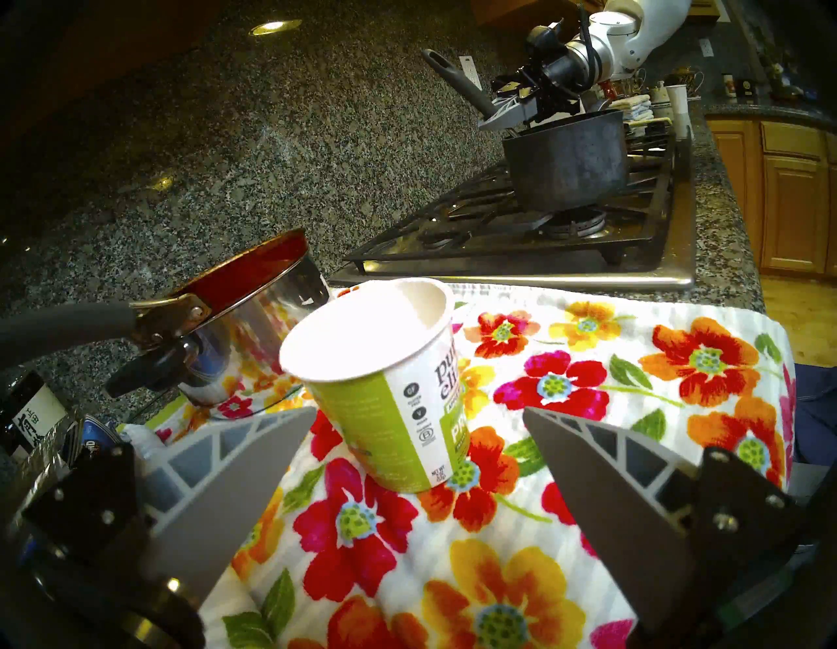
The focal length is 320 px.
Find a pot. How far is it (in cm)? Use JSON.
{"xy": [568, 163], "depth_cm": 32.3}
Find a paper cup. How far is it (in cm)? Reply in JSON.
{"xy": [408, 417], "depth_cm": 13.3}
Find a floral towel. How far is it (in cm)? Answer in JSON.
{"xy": [484, 559], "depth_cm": 12.8}
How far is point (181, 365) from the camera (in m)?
0.218
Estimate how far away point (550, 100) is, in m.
0.378
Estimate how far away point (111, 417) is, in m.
0.378
